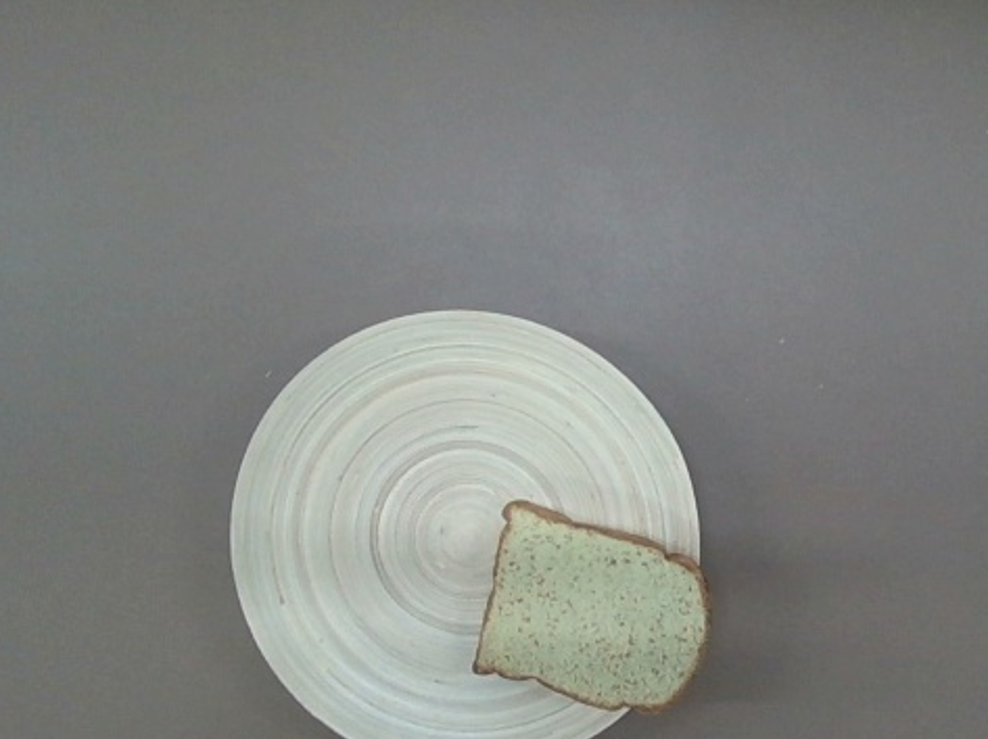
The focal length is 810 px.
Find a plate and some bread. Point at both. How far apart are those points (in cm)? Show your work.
Plate: at (385, 460), depth ~ 53.3 cm
Bread: at (594, 616), depth ~ 50.8 cm
Difference across the image ~ 16.9 cm
Depth difference = 53.3 - 50.8 = 2.5 cm
Total distance = sqrt(difference across the image**2 + depth difference**2) = sqrt(16.9**2 + 2.5**2) = 17.1 cm
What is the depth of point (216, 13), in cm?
51.3
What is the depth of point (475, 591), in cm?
54.7
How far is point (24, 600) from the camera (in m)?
0.56
